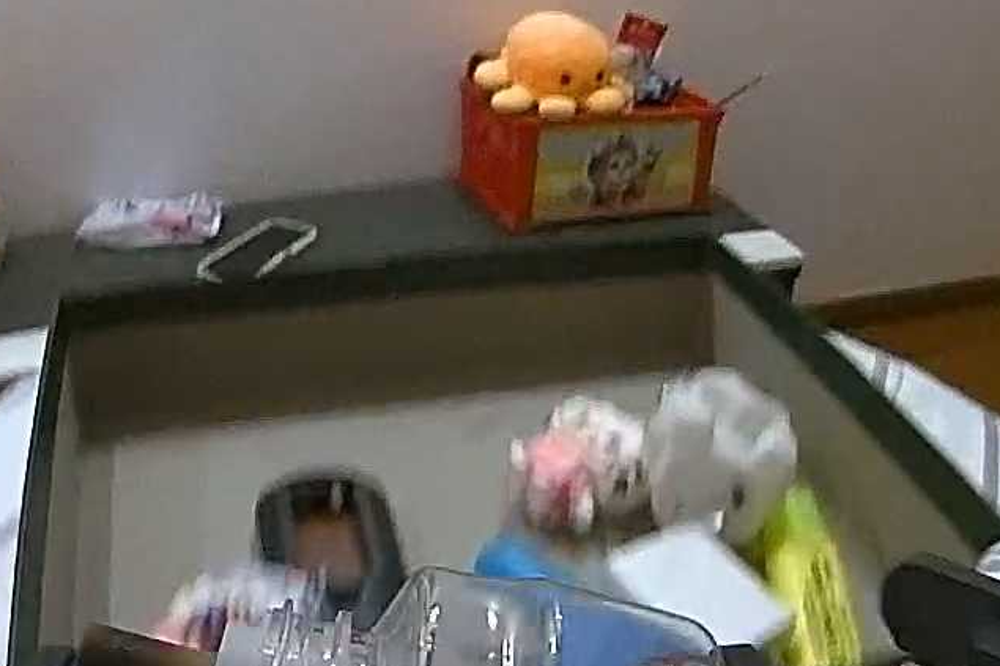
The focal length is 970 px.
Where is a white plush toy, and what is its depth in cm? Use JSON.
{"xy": [722, 443], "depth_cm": 29.2}
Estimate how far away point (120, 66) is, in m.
1.205
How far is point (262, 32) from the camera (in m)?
1.237
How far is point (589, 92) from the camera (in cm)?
119.6
